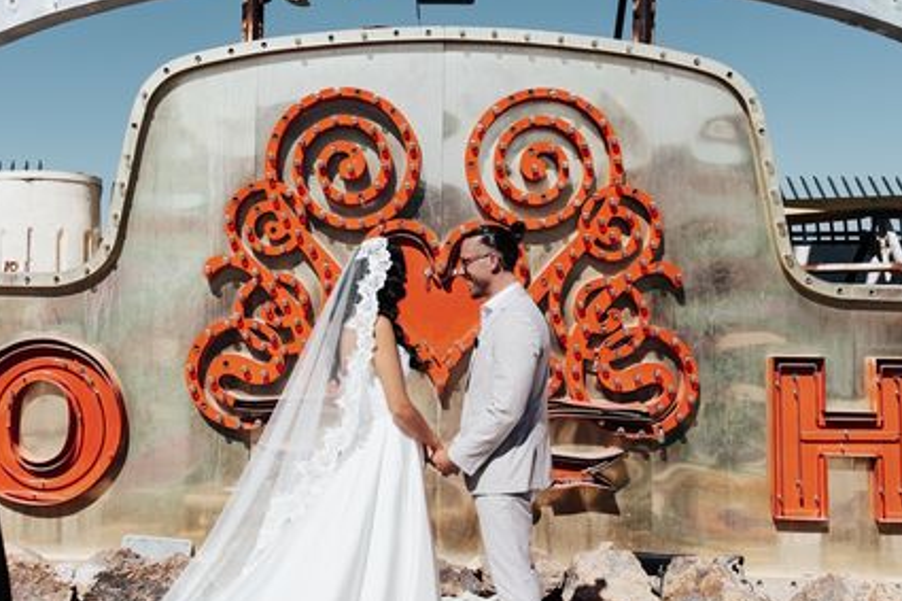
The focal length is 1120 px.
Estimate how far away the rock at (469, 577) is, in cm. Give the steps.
Edges: (439, 582), (493, 584)
Real size: about 34.5 cm
Apparent size = sqrt((493 - 439)^2 + (584 - 582)^2) = 54 px
Distance from the camera = focal length * real size / apparent size = 1120 * 34.5 / 54 = 715.6 cm
